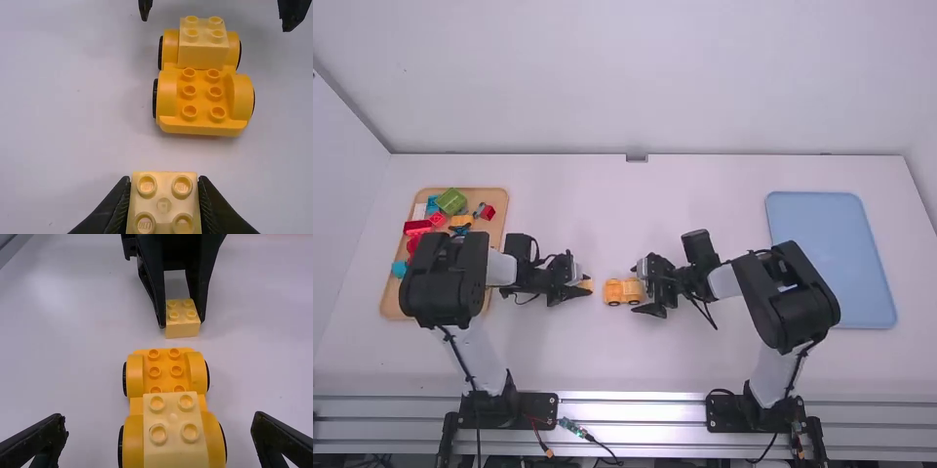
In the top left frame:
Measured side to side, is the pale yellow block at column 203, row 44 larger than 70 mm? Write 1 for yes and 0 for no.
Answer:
0
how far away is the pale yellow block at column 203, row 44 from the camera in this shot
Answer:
Approx. 4.8 in
